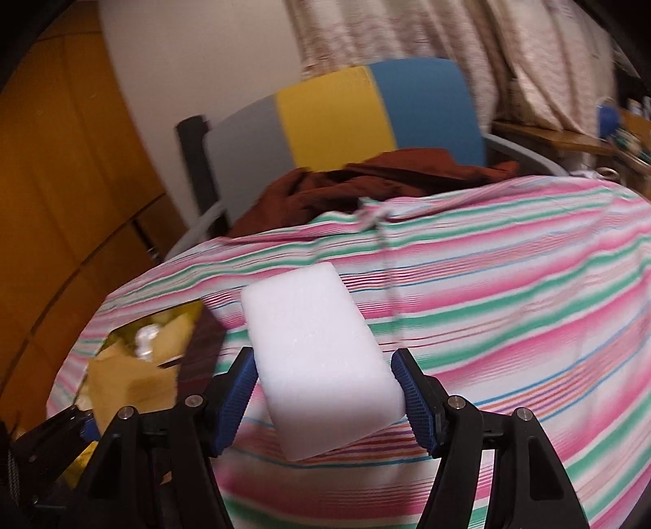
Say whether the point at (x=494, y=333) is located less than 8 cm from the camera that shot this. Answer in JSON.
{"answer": false}
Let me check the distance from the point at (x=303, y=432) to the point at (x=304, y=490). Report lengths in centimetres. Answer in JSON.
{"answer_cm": 9.0}
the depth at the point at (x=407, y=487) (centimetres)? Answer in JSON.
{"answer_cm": 11.3}
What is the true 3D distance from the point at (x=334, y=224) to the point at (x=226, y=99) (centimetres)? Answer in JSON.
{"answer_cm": 107.8}
